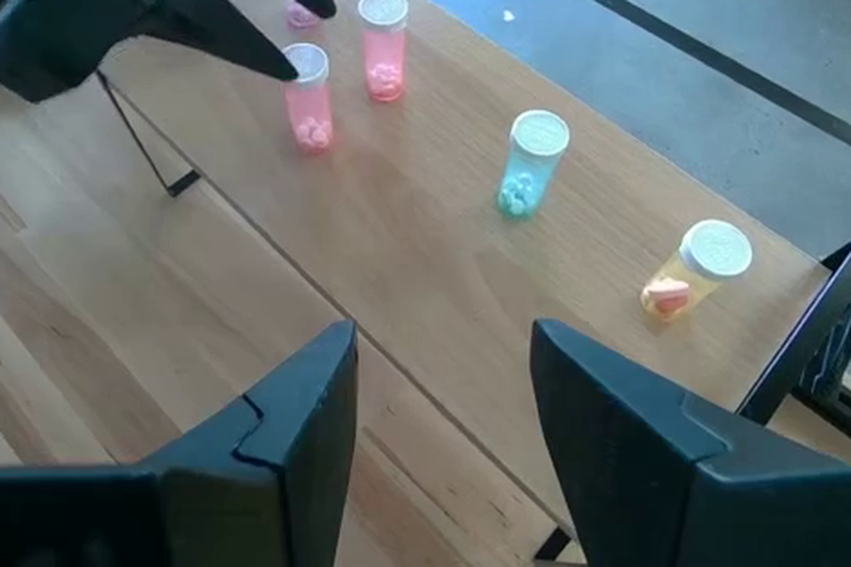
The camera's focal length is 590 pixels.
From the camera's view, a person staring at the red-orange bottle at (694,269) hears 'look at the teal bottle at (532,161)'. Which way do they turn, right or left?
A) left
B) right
A
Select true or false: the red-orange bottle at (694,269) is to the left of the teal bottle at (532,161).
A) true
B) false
B
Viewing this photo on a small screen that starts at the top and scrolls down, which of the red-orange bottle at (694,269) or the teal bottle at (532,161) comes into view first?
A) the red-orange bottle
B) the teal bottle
B
